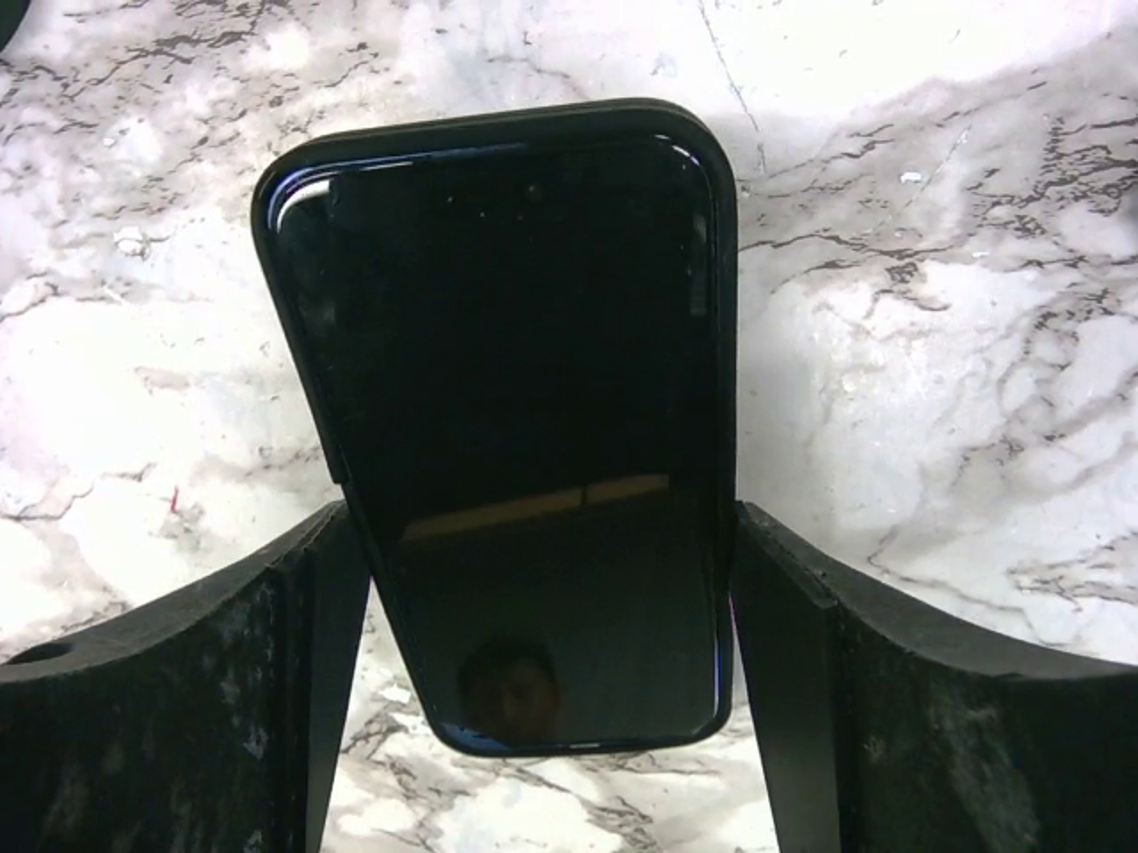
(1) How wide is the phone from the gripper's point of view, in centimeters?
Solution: approx. 7.7 cm
